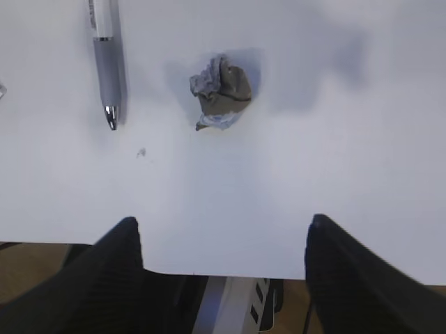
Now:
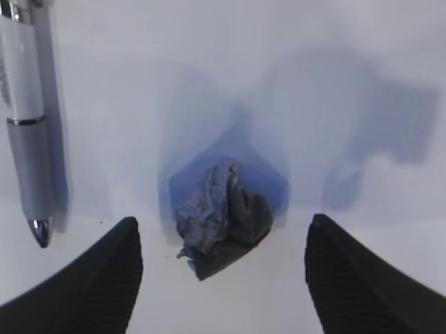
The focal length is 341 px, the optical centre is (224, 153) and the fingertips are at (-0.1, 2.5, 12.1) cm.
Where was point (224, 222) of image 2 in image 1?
[217, 84]
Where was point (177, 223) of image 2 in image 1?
[190, 86]
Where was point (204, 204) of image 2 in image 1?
[206, 77]
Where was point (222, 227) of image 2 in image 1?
[216, 86]
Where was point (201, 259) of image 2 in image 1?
[204, 99]
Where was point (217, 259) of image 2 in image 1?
[213, 99]
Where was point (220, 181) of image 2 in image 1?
[215, 65]
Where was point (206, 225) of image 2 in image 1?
[207, 84]
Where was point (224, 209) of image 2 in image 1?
[218, 77]
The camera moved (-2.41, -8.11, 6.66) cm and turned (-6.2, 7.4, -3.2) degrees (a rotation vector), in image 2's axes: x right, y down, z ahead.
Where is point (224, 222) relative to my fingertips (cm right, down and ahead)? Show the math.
Same point in image 1: (217, 84)
Lens distortion: small
Without the rotation = (217, 84) rotated by (6.2, -7.4, 3.2) degrees = (177, 42)
Shift in y = 42 - 222 = -180 px
Pixels from centre = 42 - 153 = -111 px
Depth = (focal length · move down - pixels from centre · move ahead) / shift = (341 · (-8.11) - (-111) · 6.66) / (-180) = (-2765.51 - (-739.26)) / (-180) = -2026.25 / (-180) = 11.3 cm
Right of the camera = (x - centre x) · depth / focal length = (224 - 224) · 11.3 / 341 = 0.0 cm
Down from the camera = (y - centre y) · depth / focal length = (222 - 153) · 11.3 / 341 = 2.3 cm
From the fingertips = (right, down, depth) - fingertips = (0.0, 2.3, 11.3) - (-0.1, 2.5, 12.1) = (0.1, -0.2, -0.8) cm
Would the fingertips close on that exact spot? yes
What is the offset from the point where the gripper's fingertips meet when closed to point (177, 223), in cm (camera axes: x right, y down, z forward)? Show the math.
Same point in image 1: (190, 86)
Lens distortion: small
Without the rotation = (190, 86) rotated by (6.2, -7.4, 3.2) degrees = (148, 42)
Shift in y = 42 - 223 = -181 px
Pixels from centre = 42 - 153 = -111 px
Depth = (focal length · move down - pixels from centre · move ahead) / shift = (341 · (-8.11) - (-111) · 6.66) / (-181) = (-2765.51 - (-739.26)) / (-181) = -2026.25 / (-181) = 11.2 cm
Right of the camera = (x - centre x) · depth / focal length = (177 - 224) · 11.2 / 341 = -1.5 cm
Down from the camera = (y - centre y) · depth / focal length = (223 - 153) · 11.2 / 341 = 2.3 cm
From the fingertips = (right, down, depth) - fingertips = (-1.5, 2.3, 11.2) - (-0.1, 2.5, 12.1) = (-1.4, -0.2, -0.9) cm
Would the fingertips close on that exact spot? yes
